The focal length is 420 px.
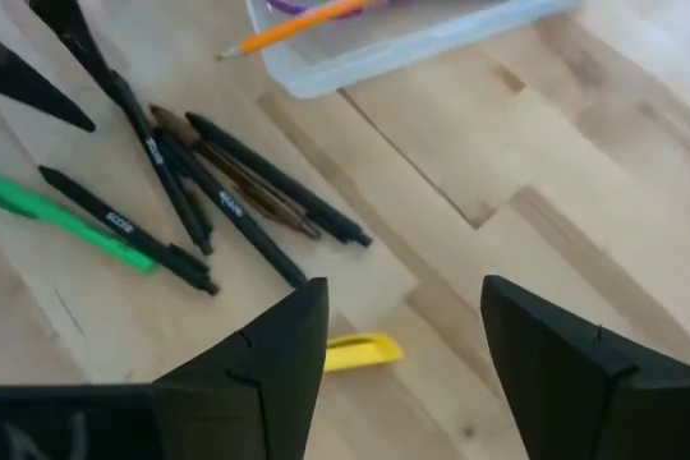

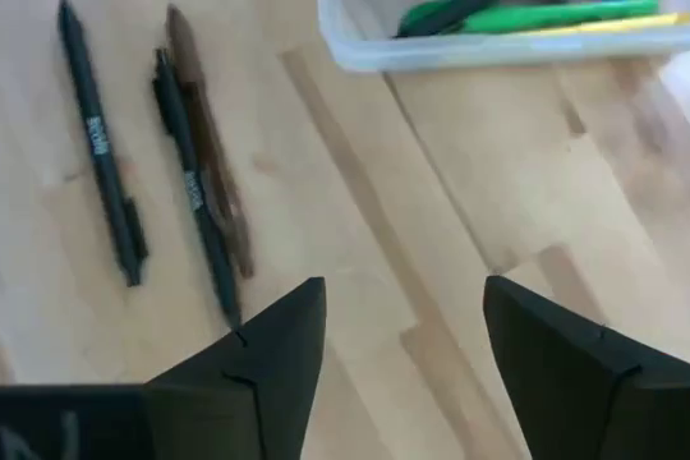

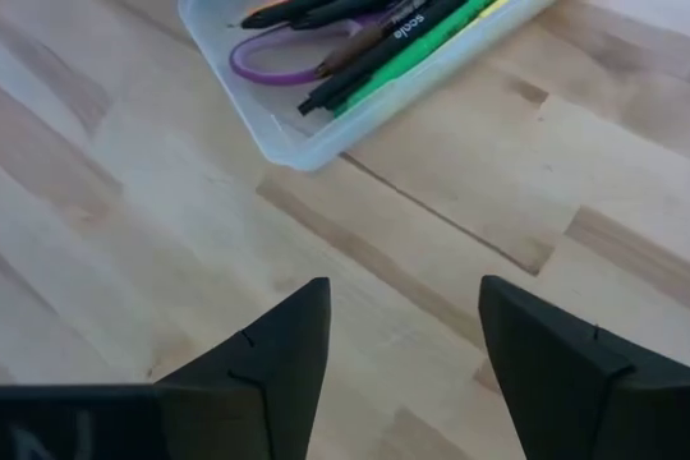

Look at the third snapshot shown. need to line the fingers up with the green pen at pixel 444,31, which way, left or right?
The side of the gripper that the green pen at pixel 444,31 is on is the right.
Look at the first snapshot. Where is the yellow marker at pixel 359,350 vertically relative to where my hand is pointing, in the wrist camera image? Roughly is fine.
The vertical component of the yellow marker at pixel 359,350's offset from the gripper axis, in the wrist image, is 8 centimeters down.
